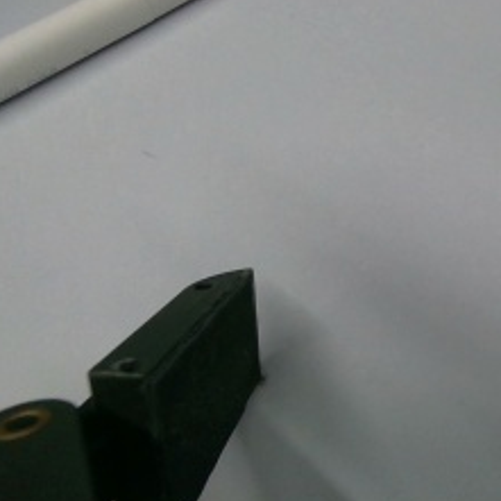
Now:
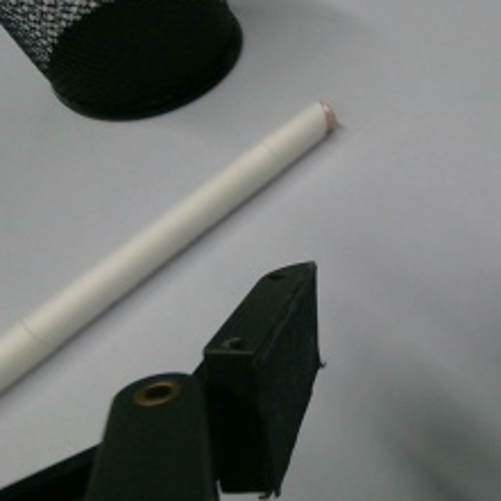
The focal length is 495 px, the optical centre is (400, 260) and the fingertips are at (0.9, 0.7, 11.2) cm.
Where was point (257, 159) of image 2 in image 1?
out of view
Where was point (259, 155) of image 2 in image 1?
out of view
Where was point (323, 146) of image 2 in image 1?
out of view
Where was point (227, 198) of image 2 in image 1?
[81, 38]
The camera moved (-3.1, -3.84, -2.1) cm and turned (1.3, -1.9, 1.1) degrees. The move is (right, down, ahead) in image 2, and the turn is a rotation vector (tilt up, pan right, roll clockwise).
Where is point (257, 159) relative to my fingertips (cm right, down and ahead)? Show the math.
Match in image 1: out of view, so can't triangulate
Depth by eye ≈ 17.2 cm
Right of the camera = (x − centre x) × depth ÷ focal length = (257 − 400) × 17.2 ÷ 495 = -5.0 cm
Down from the camera = (y − centre y) × depth ÷ focal length = (159 − 260) × 17.2 ÷ 495 = -3.5 cm
Offset = (right, down, depth) − fingertips = (-5.0, -3.5, 17.2) − (0.9, 0.7, 11.2) = (-5.9, -4.2, 6.0) cm
Between the fingers? no
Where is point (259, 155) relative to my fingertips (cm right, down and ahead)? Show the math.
Match in image 1: out of view, so can't triangulate
Depth by eye ≈ 17.3 cm
Right of the camera = (x − centre x) × depth ÷ focal length = (259 − 400) × 17.3 ÷ 495 = -4.9 cm
Down from the camera = (y − centre y) × depth ÷ focal length = (155 − 260) × 17.3 ÷ 495 = -3.7 cm
Offset = (right, down, depth) − fingertips = (-4.9, -3.7, 17.3) − (0.9, 0.7, 11.2) = (-5.8, -4.4, 6.1) cm
Between the fingers? no
